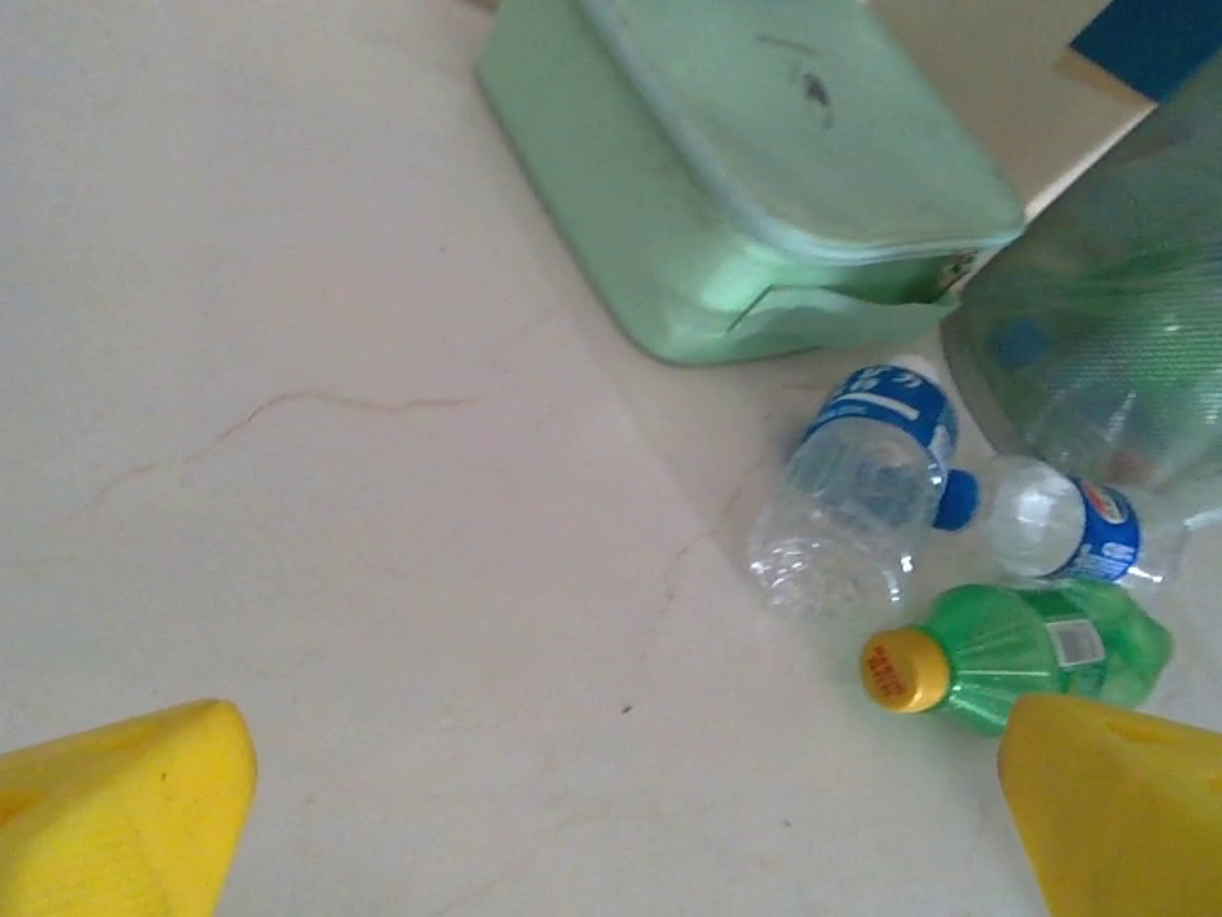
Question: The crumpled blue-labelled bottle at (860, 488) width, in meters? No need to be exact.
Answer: 0.06

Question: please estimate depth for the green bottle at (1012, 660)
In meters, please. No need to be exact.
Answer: 0.28

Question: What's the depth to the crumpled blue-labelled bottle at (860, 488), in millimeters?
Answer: 281

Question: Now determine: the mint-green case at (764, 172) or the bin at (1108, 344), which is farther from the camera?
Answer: bin

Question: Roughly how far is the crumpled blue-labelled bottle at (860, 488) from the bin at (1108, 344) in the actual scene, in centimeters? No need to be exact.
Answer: 22

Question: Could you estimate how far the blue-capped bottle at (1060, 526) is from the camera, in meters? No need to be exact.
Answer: 0.36

